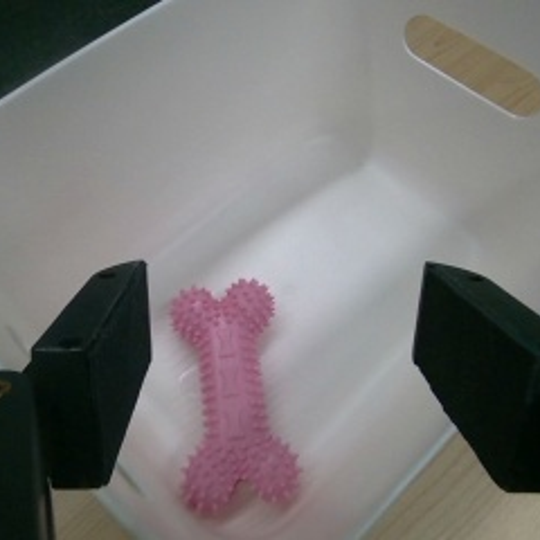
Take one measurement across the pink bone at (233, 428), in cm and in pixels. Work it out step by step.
Real span ~ 11.1 cm
Endpoints: (213, 292), (245, 506)
Span in pixels = sqrt((245 - 213)**2 + (506 - 292)**2) = 216 px
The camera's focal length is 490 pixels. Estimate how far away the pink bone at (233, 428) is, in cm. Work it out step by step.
Depth = focal length * real span / span in pixels = 490 * 11.1 / 216 = 25.2 cm
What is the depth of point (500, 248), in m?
0.29
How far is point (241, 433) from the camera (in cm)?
23.7
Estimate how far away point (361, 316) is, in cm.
29.3
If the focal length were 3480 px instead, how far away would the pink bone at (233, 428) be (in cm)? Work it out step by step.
Depth = focal length * real span / span in pixels = 3480 * 11.1 / 216 = 178.8 cm
